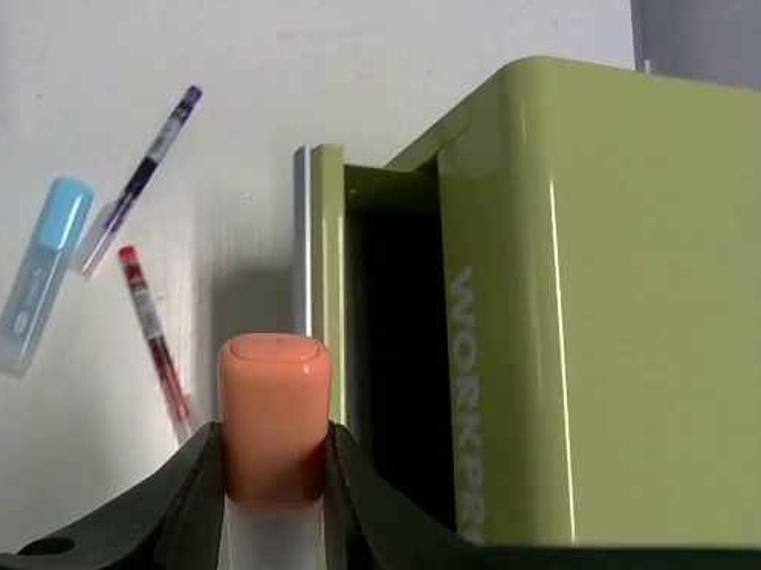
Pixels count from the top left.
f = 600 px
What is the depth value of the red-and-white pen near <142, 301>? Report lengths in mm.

365 millimeters

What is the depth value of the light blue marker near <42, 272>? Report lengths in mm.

347 millimeters

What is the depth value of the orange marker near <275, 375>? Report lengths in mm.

127 millimeters

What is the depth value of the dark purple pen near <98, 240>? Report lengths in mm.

365 millimeters

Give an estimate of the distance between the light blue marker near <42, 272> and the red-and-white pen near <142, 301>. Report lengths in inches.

2.3 inches

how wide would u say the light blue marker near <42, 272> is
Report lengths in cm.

2.5 centimeters

